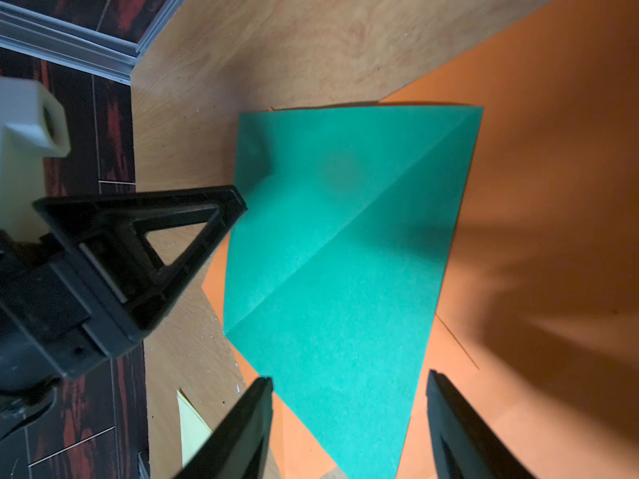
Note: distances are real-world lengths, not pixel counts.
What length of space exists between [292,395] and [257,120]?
0.620 ft

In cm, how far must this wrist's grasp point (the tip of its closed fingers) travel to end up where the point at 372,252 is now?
6.3

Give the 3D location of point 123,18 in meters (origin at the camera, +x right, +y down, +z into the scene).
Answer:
(-0.300, -0.318, 0.438)

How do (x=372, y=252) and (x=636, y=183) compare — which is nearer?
(x=636, y=183)

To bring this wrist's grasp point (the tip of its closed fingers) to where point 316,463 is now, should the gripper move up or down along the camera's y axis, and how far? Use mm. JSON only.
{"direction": "down", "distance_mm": 88}

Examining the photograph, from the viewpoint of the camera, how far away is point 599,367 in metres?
0.077

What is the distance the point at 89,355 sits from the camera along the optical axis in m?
0.137

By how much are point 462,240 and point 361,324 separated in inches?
2.67

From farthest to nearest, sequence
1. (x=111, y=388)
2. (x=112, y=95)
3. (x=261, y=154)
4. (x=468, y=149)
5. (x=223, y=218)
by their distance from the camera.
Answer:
(x=111, y=388), (x=112, y=95), (x=261, y=154), (x=223, y=218), (x=468, y=149)

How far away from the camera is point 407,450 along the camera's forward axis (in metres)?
0.128

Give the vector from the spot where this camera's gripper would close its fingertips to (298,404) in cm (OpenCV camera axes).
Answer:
(-2.3, 5.7, 9.4)

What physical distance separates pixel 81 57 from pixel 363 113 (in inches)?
23.30

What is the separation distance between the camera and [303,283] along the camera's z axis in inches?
6.95

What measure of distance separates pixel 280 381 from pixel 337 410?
0.057 meters

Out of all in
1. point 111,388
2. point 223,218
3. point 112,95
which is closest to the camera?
point 223,218

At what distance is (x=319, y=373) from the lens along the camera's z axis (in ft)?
0.560

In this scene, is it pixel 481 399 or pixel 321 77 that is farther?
pixel 321 77

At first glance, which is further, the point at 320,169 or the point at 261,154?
the point at 261,154

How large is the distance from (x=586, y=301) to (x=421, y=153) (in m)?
0.076

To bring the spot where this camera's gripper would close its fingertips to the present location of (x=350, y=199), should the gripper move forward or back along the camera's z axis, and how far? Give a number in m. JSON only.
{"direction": "forward", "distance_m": 0.049}

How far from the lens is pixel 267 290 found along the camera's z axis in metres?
0.208

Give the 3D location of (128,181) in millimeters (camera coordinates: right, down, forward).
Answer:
(-374, -107, 564)

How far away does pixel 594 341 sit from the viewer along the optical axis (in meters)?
0.077

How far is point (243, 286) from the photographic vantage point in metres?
0.234

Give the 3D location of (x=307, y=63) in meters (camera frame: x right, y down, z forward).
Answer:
(-0.007, -0.100, 0.164)

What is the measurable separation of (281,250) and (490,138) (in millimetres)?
139

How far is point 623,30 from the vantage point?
2.72 inches
